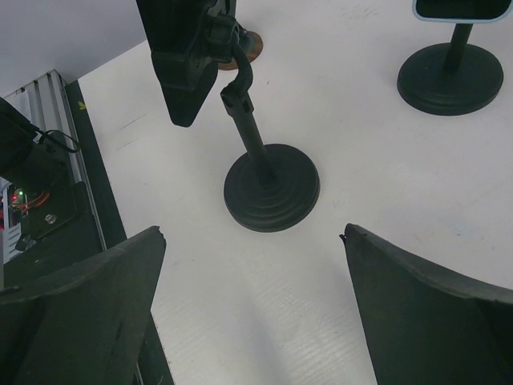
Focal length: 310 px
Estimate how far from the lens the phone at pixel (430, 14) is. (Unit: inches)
10.9

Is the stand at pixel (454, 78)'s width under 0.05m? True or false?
False.

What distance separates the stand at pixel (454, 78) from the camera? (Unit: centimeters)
36.3

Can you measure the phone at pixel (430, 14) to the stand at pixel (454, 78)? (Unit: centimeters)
11.9

